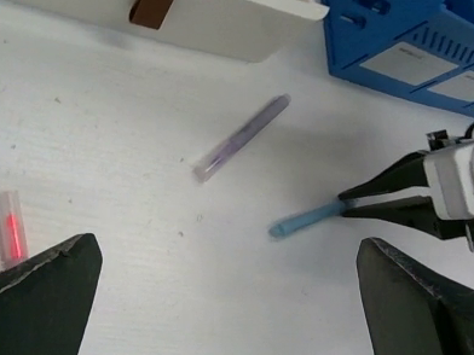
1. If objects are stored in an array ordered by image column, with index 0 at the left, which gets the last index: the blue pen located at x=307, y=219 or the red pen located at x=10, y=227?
The blue pen
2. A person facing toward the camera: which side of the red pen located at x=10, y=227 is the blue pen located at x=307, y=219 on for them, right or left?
Left
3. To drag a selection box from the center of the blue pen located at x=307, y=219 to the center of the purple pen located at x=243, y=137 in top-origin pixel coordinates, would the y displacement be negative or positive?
Negative
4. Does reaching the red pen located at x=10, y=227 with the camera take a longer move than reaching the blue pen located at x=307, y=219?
No
